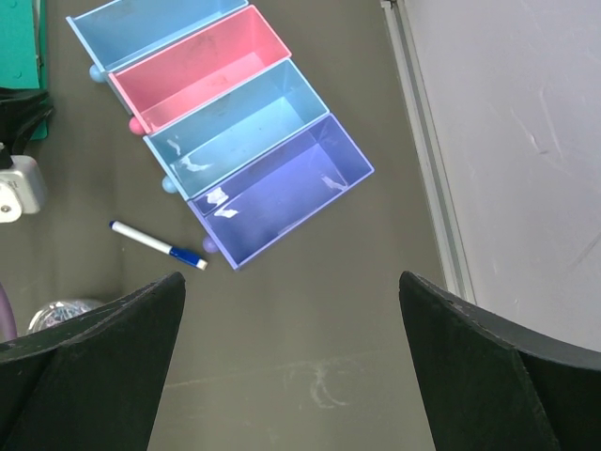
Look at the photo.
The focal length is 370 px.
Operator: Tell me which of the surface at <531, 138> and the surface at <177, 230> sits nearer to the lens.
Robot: The surface at <531, 138>
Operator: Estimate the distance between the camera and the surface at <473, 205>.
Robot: About 17.6 in
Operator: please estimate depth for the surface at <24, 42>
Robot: About 16.1 in
